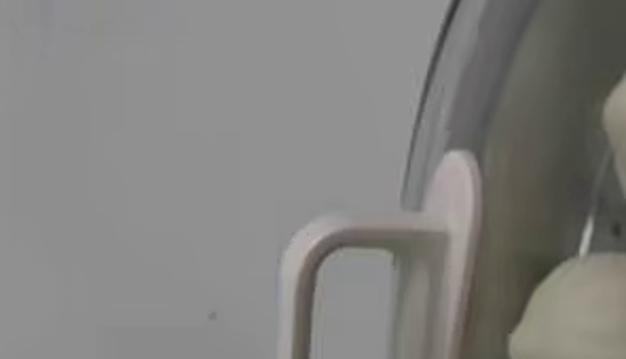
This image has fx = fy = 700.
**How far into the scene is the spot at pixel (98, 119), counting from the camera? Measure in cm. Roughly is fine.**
52 cm.

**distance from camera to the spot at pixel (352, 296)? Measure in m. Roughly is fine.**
0.55 m.

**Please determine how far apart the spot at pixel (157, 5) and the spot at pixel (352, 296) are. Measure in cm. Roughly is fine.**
27 cm.

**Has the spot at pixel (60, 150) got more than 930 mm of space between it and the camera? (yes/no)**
No.

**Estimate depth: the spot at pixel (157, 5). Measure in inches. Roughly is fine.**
20 in.

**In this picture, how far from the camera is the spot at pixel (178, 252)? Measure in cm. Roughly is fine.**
53 cm.

